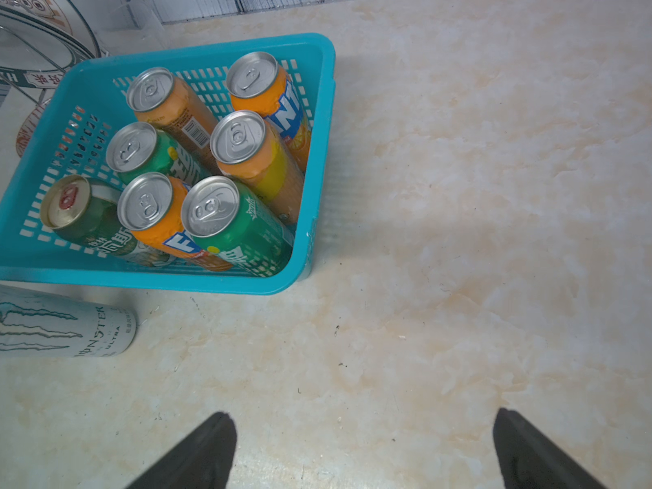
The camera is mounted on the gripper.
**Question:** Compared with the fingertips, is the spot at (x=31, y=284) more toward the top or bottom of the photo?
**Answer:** The spot at (x=31, y=284) is nearer the top of the photo than the fingertips.

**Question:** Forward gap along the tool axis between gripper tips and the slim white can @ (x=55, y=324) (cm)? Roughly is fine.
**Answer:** It's 14 cm.

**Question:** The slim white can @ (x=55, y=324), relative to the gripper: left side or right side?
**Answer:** Hmm, left.

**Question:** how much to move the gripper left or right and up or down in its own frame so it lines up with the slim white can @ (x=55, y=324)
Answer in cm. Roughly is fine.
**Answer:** You'd move 30 cm left and 8 cm down.

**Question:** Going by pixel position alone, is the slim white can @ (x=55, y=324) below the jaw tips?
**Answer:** No.

